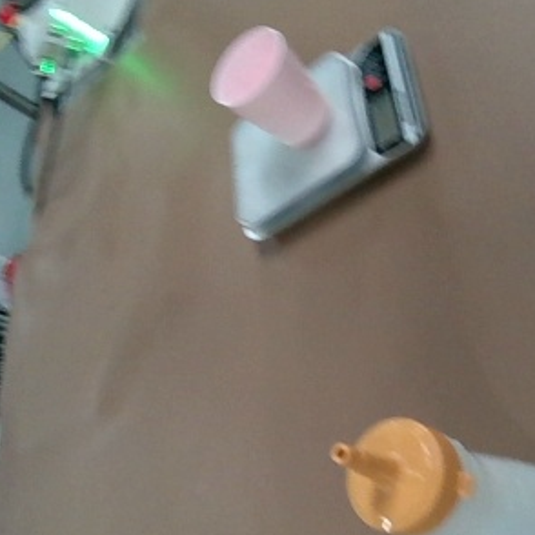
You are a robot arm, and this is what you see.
Operator: Is the pink cup at column 259, row 80's center x pixel coordinate less than the orange cap at column 410, row 481's?
Robot: yes
Operator: In the camera view, does sliding the orange cap at column 410, row 481 toward the pink cup at column 259, row 80 mean moving it right or left?
Robot: left
Operator: If the camera's far clipping plane were pulled steadily inward, which of the pink cup at column 259, row 80 or the orange cap at column 410, row 481 would get clipped first?
Robot: the pink cup
